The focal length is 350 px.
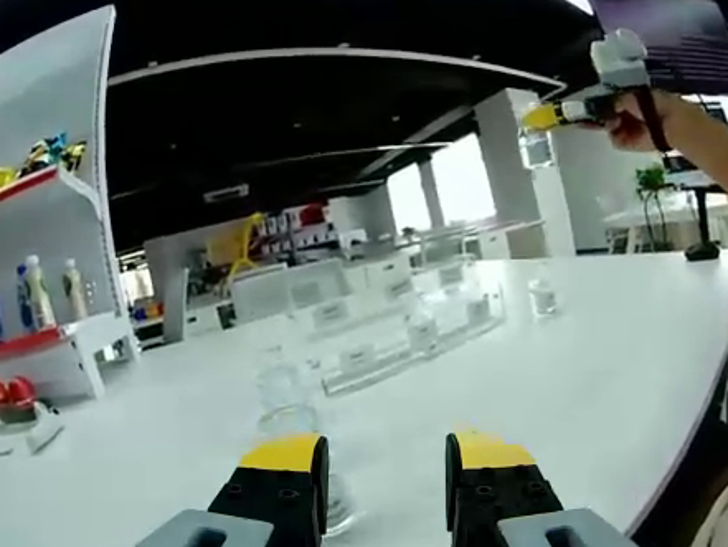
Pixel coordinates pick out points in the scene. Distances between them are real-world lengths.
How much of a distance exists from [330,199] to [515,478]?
6.040 m

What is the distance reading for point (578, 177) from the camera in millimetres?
4587

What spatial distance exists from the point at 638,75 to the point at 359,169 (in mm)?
5857

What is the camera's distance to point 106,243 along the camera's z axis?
861mm

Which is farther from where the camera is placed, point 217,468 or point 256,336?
point 256,336

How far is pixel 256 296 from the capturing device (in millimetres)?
1264

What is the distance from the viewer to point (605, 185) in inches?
164.28

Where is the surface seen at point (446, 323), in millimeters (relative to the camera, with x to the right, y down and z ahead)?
(127, 77, 528)

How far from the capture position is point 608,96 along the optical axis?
0.949 feet

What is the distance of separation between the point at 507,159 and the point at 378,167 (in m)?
2.246

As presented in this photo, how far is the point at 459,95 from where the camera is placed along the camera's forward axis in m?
4.344

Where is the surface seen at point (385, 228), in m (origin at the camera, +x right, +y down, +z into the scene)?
(0.358, -0.748, 5.834)

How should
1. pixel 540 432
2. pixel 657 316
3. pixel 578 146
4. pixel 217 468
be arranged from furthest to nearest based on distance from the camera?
pixel 578 146
pixel 657 316
pixel 217 468
pixel 540 432

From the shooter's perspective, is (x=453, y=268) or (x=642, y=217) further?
(x=642, y=217)

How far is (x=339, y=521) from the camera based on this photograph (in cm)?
19.2

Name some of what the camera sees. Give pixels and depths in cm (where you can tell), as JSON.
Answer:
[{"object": "clear rack", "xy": [398, 318]}, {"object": "white table", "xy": [621, 375], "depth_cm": 27.5}, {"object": "white display shelf", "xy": [43, 202]}]

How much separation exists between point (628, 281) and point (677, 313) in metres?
0.239

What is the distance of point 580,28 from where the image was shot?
2692 mm
